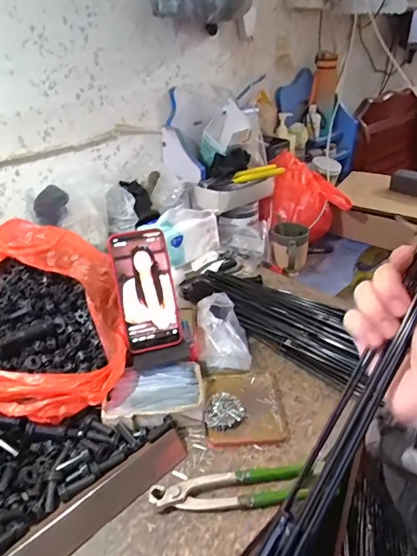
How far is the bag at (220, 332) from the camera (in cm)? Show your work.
Opposite edges: (220, 292), (226, 371)
True span across the line of sight ≈ 12.2 cm
Apparent span = √((226 - 220)² + (371 - 292)²) = 79 px
Focal length ≈ 420 px
Depth = focal length · true span / apparent span = 420 · 12.2 / 79 = 64.9 cm
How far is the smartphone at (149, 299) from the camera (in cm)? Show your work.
Opposite edges: (133, 230), (158, 350)
True span across the line of sight ≈ 16.9 cm
Apparent span = √((158 - 133)² + (350 - 230)²) = 123 px
Depth = focal length · true span / apparent span = 420 · 16.9 / 123 = 57.7 cm
